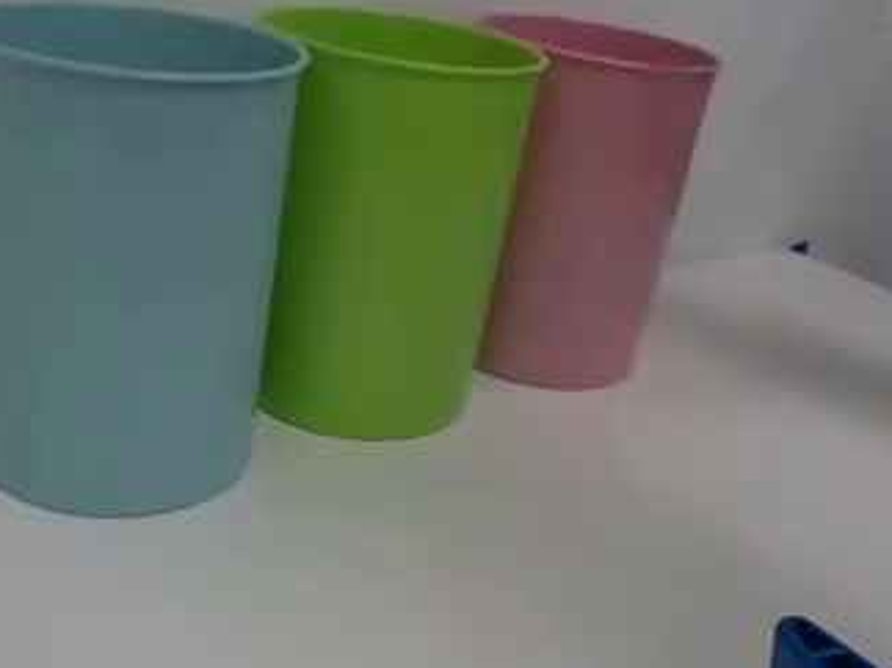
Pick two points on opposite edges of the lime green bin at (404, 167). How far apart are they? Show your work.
True size: about 24.4 cm
Opposite edges: (403, 17), (403, 437)
Apparent size = 437 - 17 = 420 px
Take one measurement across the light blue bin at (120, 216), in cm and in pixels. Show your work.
True size: about 25.2 cm
Opposite edges: (132, 9), (132, 514)
Apparent size = 514 - 9 = 505 px
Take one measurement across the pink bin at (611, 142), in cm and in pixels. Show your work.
True size: about 23.6 cm
Opposite edges: (595, 388), (603, 27)
Apparent size = sqrt((603 - 595)^2 + (388 - 27)^2) = 361 px
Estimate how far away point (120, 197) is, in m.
0.44
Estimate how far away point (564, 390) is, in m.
0.70
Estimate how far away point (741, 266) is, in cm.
98.1
